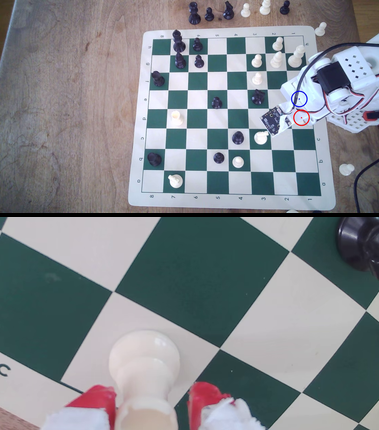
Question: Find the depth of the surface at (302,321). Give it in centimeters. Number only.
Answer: 12.0

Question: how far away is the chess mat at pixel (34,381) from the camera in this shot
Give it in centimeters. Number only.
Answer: 12.0

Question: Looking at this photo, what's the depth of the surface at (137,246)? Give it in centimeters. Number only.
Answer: 10.5

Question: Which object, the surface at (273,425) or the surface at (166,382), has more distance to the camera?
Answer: surface at (273,425)

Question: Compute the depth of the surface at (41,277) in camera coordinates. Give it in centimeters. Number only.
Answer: 10.5

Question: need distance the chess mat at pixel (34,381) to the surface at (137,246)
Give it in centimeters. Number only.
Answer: 5.3

